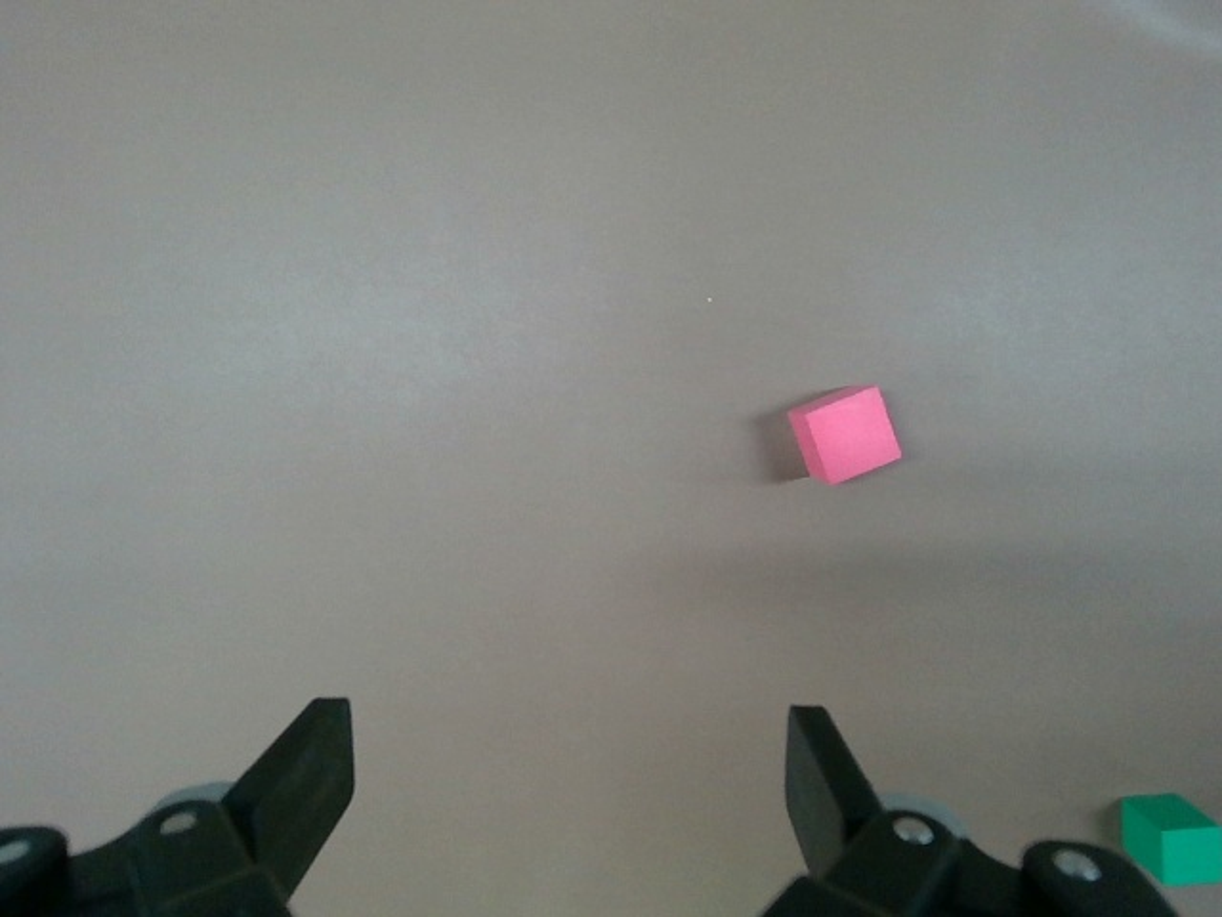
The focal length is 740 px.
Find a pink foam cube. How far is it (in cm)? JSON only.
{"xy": [846, 434], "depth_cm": 56.7}
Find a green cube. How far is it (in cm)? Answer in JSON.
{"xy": [1169, 835], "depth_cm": 60.9}
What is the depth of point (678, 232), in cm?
61.0
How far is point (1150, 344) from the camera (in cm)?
61.6
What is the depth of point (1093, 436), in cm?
62.5
